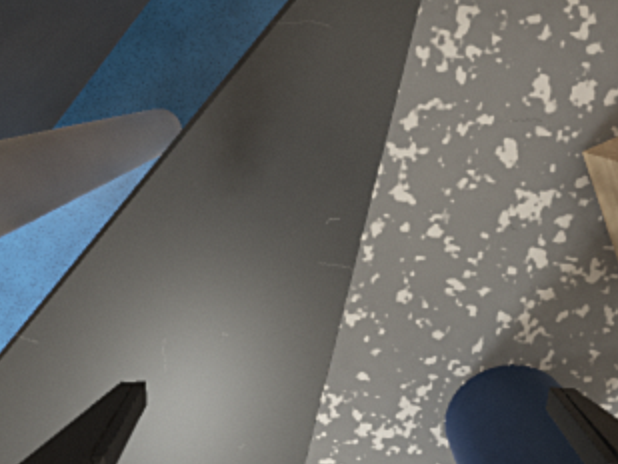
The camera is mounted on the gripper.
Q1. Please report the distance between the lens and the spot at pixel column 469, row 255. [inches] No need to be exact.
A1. 6 inches.

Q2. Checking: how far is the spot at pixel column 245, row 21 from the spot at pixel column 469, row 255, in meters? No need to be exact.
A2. 0.93 meters.

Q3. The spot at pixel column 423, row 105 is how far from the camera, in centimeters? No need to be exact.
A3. 15 centimeters.

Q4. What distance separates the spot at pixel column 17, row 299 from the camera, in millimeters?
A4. 1149 millimeters.

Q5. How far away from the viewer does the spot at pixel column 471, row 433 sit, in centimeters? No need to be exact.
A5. 16 centimeters.

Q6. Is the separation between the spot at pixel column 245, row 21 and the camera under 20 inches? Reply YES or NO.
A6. NO.

